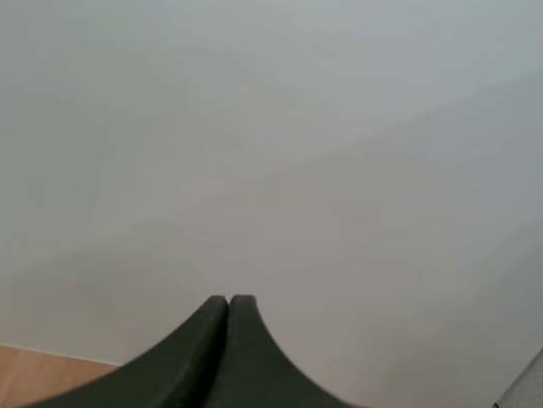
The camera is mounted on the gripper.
Operator: How far apart are the spot at pixel (317, 226) and the spot at pixel (245, 264) in real space, point to point, in meters? Roughly is fine.
Robot: 0.09 meters
Operator: Compute the depth of the spot at pixel (326, 327) in camera coordinates. Give it in meters. Roughly is fine.
Robot: 0.50 meters
Operator: Does the gap between the lens and the spot at pixel (354, 238) exceed 0.3 meters? Write 1 for yes and 0 for no.
Robot: 1
Operator: Find the distance between the spot at pixel (245, 264) and the camera. Give it in meters. Roughly is fine.
Robot: 0.45 meters
Operator: In this picture, how far from the camera is the spot at pixel (393, 392), in meters? Roughly is fine.
Robot: 0.56 meters
Operator: How far does the spot at pixel (60, 165) lie from the point of view of this shot, in meters? Roughly is fine.
Robot: 0.39 meters
Operator: Check which of the spot at pixel (366, 395) and the spot at pixel (317, 226) is farther from the camera.
Robot: The spot at pixel (366, 395)
Operator: In the actual world, the spot at pixel (326, 327) is how far from the spot at pixel (393, 392), in meters? Roughly is fine.
Robot: 0.17 meters
